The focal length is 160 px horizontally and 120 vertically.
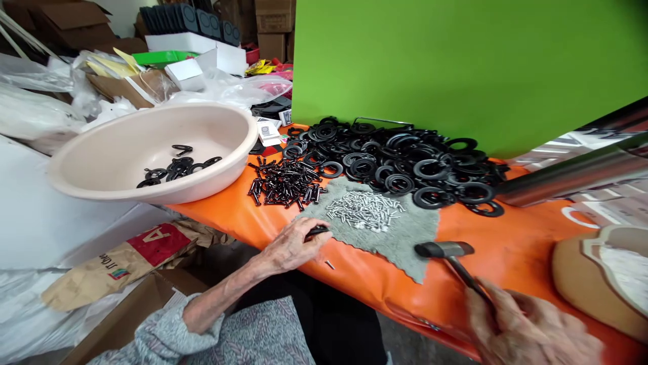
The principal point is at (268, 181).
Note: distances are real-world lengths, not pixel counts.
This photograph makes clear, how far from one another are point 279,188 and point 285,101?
18.42 inches

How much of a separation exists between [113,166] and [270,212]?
1.559 feet

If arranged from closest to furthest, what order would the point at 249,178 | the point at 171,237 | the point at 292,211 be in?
the point at 292,211, the point at 249,178, the point at 171,237

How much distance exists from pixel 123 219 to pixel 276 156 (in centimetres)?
68.8

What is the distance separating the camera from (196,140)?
1.696 ft

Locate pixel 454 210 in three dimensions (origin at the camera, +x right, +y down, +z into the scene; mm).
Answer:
(387, 79, 330)

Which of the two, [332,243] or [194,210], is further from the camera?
[194,210]

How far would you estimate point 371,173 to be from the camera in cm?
37.3

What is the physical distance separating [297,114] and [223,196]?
1.412ft

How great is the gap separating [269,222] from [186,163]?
0.320 meters

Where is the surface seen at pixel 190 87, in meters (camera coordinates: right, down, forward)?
(-0.273, -0.434, 0.544)

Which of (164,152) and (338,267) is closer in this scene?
(338,267)

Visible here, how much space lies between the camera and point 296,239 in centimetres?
22.1

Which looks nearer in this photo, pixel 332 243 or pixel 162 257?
pixel 332 243

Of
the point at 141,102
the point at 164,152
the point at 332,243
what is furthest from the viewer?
the point at 141,102

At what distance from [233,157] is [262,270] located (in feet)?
0.729

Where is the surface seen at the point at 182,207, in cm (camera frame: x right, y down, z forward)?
(-20.9, 7.9, 37.7)

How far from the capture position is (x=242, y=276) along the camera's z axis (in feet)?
0.650

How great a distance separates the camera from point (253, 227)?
1.055 feet

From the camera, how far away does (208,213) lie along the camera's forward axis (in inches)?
14.08

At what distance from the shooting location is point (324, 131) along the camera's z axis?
47.7 centimetres

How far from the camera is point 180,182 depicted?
238 mm

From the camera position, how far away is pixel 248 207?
0.360 metres
